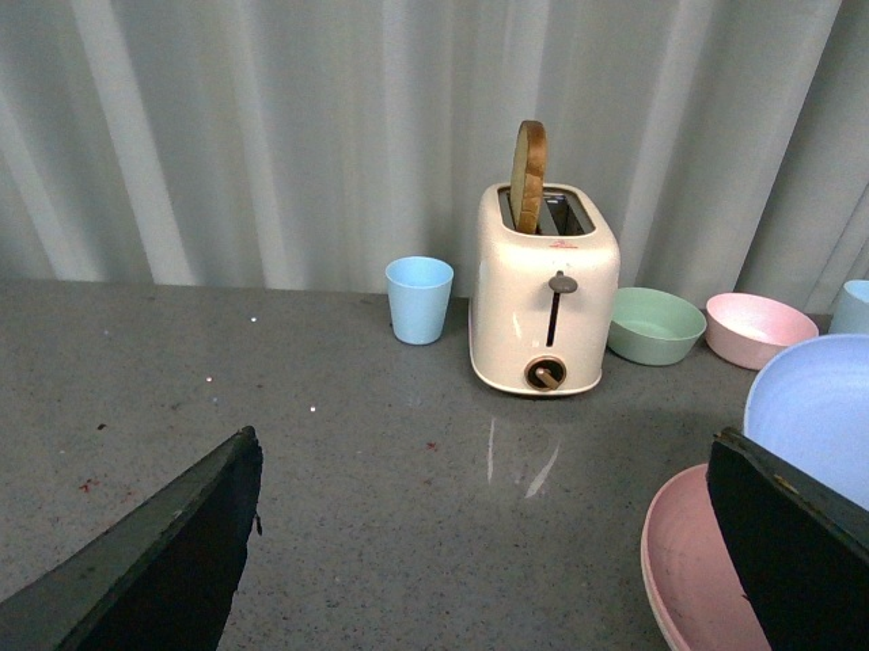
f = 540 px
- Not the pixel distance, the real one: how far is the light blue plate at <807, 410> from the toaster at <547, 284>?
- 217 mm
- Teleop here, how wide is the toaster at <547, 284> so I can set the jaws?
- 131 mm
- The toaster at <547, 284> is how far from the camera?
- 485 mm
